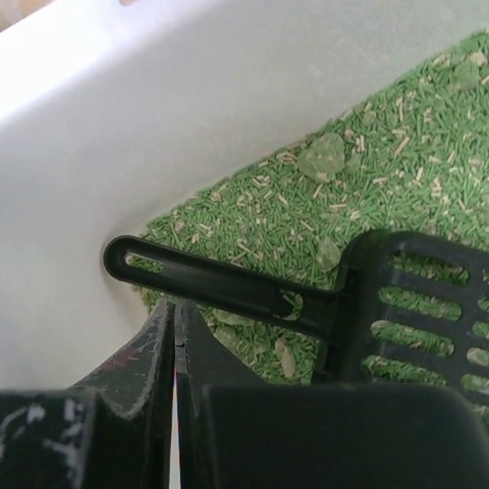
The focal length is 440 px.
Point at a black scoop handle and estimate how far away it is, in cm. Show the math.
Pixel: (217, 284)
Edge pixels: (105, 251), (332, 317)
Span in pixels = sqrt((332 - 105)^2 + (317 - 251)^2) = 236 px
Actual span: about 11.5 cm
Distance from the camera = focal length * actual span / span in pixels = 440 * 11.5 / 236 = 21.4 cm
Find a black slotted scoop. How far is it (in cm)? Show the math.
Pixel: (436, 310)
Edge pixels: (312, 376), (379, 230)
Span in pixels = sqrt((379 - 312)^2 + (376 - 230)^2) = 161 px
Actual span: about 7.6 cm
Distance from the camera = focal length * actual span / span in pixels = 440 * 7.6 / 161 = 20.8 cm
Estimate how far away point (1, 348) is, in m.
0.14
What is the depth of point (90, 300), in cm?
20.0
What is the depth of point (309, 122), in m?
0.22
